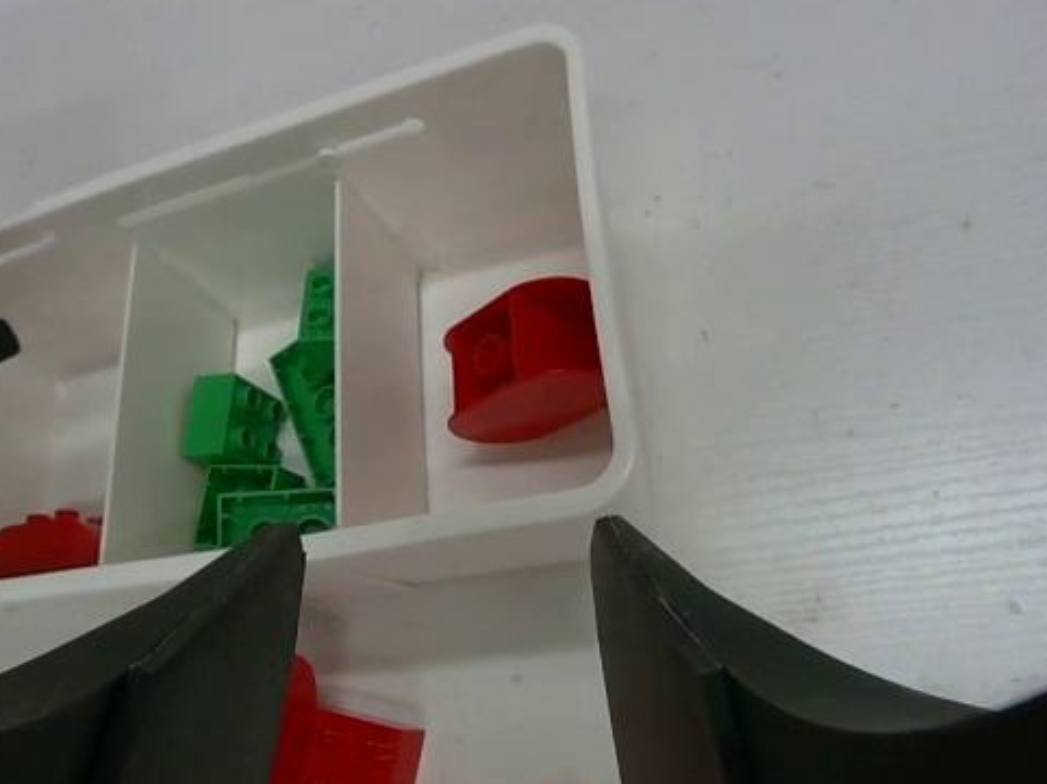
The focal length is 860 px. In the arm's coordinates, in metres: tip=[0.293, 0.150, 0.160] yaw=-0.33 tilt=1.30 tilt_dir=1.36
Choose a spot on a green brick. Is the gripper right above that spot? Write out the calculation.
Green brick: pixel (233, 415)
Where the gripper would land: (634, 650)
Gap right in the image ≈ -0.130 m
Gap up in the image ≈ 0.087 m
Image right, in the arm's axes = (cos(yaw), sin(yaw)) = (cos(-0.33), sin(-0.33)) = (0.946, -0.324)
Image up, in the arm's axes = (-sin(yaw), cos(yaw)) = (0.324, 0.946)
Move = gap right * image right + gap up * image up = -0.130 * (0.946, -0.324) + 0.087 * (0.324, 0.946) = (-0.095, 0.124) m
New position = tip + move = (0.293, 0.150) + (-0.095, 0.124) = (0.198, 0.274) m
Length of the move = sqrt((-0.095)^2 + 0.124^2) = 0.156 m
Lined up (within 0.02 m)? 0.156 >= 0.02, so no
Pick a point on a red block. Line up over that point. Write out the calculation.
Red block: pixel (526, 361)
Where the gripper would land: (634, 650)
Gap right in the image ≈ -0.012 m
Gap up in the image ≈ 0.074 m
Image right, in the arm's axes = (cos(yaw), sin(yaw)) = (cos(-0.33), sin(-0.33)) = (0.946, -0.324)
Image up, in the arm's axes = (-sin(yaw), cos(yaw)) = (0.324, 0.946)
Move = gap right * image right + gap up * image up = -0.012 * (0.946, -0.324) + 0.074 * (0.324, 0.946) = (0.013, 0.074) m
New position = tip + move = (0.293, 0.150) + (0.013, 0.074) = (0.306, 0.224) m
Length of the move = sqrt(0.013^2 + 0.074^2) = 0.075 m
Lined up before the move (within 0.02 m)? 0.075 >= 0.02, so no
